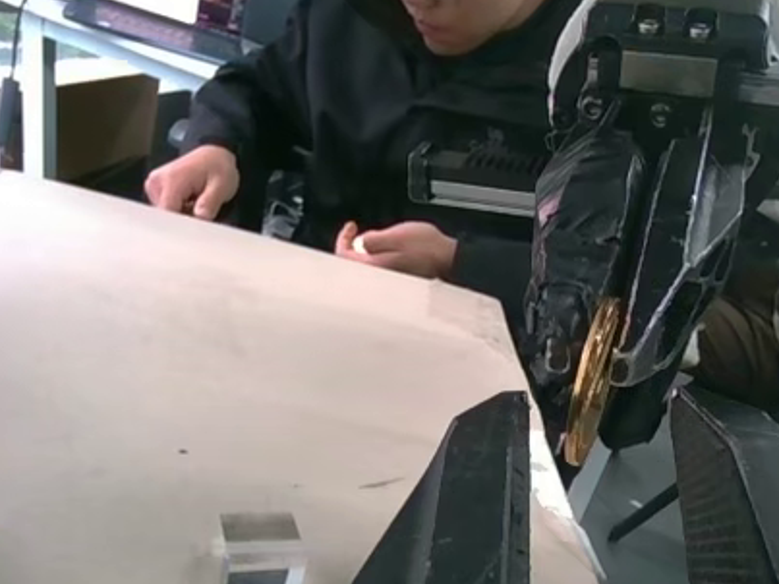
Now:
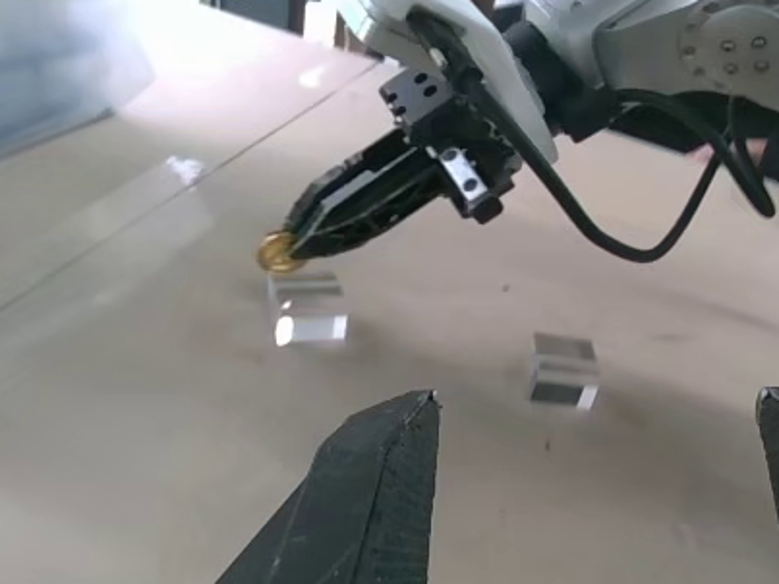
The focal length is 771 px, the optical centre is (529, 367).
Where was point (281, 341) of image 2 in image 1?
out of view
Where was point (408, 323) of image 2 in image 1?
[50, 523]
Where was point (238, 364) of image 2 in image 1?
out of view
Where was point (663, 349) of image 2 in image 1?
[374, 500]
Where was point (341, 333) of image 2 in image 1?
out of view
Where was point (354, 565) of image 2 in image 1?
on the gripper
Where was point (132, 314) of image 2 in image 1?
out of view
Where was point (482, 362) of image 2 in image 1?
[155, 560]
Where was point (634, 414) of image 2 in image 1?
out of view
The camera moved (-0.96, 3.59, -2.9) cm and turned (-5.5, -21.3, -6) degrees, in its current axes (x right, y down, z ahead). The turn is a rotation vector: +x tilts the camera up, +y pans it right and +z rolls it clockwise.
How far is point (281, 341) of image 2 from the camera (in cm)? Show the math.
Match in image 1: out of view, so can't triangulate
Depth ≈ 33.1 cm
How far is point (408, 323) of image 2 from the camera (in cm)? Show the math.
Match in image 1: (50, 523)
Lens distortion: small
With the camera's turn undone = (50, 523) rotated by (5.5, 21.3, 6) degrees = (381, 401)
Parallax in y = 401 − 323 = 78 px
Pixels from centre = 401 − 367 = 34 px
Depth = (focal length × move down − pixels from centre × move ahead) ÷ parallax = (771 × 3.59 − 34 × (-2.9)) ÷ 78 = (2767.89 − (-98.6)) ÷ 78 = 2866.49 ÷ 78 = 36.7 cm
